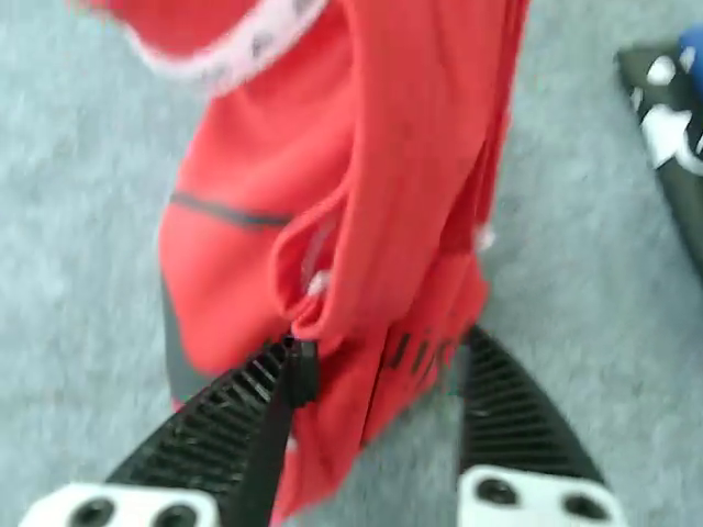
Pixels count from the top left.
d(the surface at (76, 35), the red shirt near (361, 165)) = 6.6 in
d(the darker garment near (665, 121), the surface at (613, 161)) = 1.0 in
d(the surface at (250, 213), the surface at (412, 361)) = 2.9 in
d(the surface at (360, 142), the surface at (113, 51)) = 6.2 in
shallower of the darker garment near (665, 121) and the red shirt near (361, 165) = The red shirt
